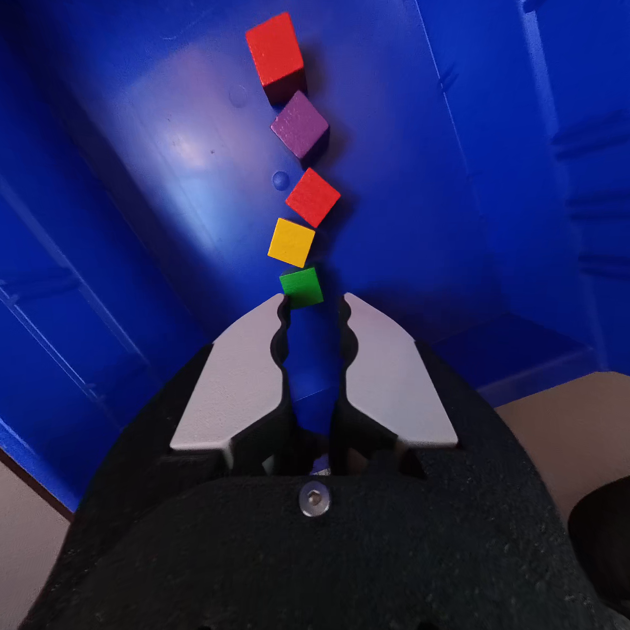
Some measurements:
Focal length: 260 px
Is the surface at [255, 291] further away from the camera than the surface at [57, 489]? yes
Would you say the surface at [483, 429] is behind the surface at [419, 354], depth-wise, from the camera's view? no
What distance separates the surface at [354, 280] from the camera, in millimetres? Estimated at 161 mm.
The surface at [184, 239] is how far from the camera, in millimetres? Maybe 157 mm.
